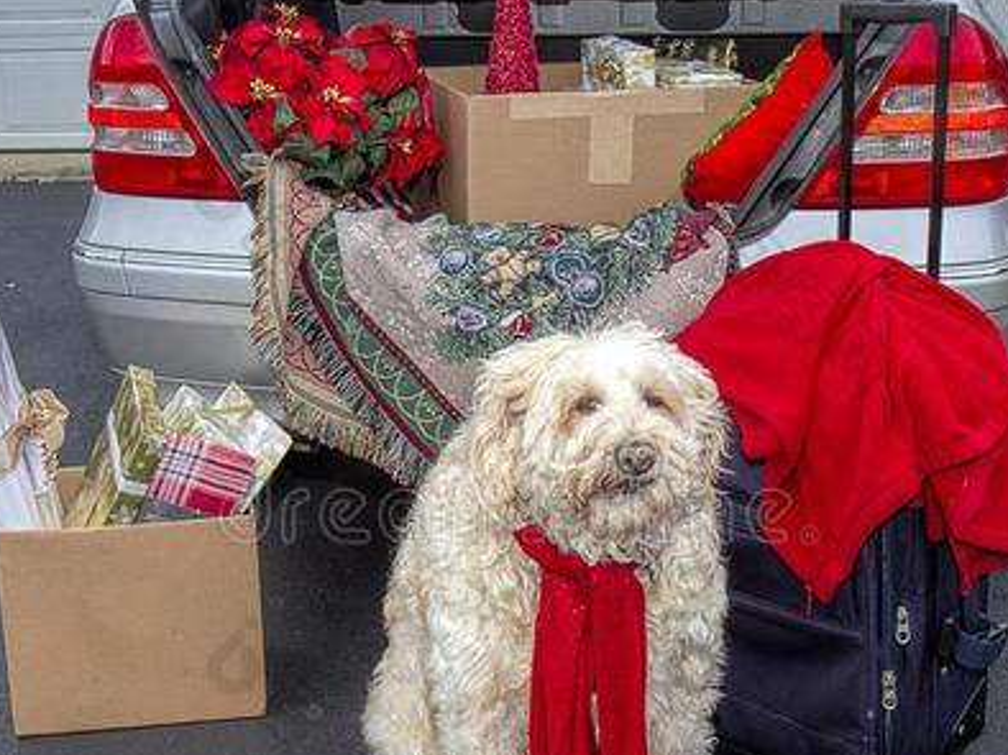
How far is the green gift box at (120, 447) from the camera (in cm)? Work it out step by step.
Endpoints: (150, 370), (84, 528)
Actual size ≈ 37.0 cm
Size in the image = √((150 − 84)² + (528 − 370)²) = 171 px
Focal length ≈ 1710 px
Distance = focal length × actual size ÷ size in the image = 1710 × 37.0 ÷ 171 = 370.0 cm
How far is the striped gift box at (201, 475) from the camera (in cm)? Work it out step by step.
Endpoints: (151, 476), (255, 476)
Actual size ≈ 21.6 cm
Size in the image = 255 − 151 = 104 px
Distance = focal length × actual size ÷ size in the image = 1710 × 21.6 ÷ 104 = 355.2 cm
